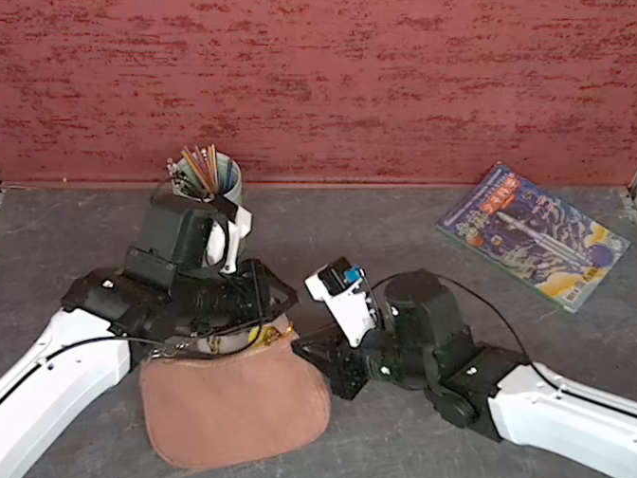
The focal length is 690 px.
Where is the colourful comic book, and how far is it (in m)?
(502, 216), 1.186 m
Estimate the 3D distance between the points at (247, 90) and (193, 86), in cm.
8.7
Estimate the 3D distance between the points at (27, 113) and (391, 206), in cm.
64.1
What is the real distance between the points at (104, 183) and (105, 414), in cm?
47.3
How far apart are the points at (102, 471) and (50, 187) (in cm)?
55.4
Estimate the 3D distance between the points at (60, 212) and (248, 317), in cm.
63.0
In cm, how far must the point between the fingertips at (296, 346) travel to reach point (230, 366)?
9.3
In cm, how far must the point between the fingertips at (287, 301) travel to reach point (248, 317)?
10.6
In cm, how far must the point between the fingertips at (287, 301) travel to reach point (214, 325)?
12.8
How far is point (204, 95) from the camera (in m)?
1.117
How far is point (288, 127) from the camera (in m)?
1.174
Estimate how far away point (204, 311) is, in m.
0.674
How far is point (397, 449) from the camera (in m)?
0.928
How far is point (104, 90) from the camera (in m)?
1.110
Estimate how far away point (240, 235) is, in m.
0.754
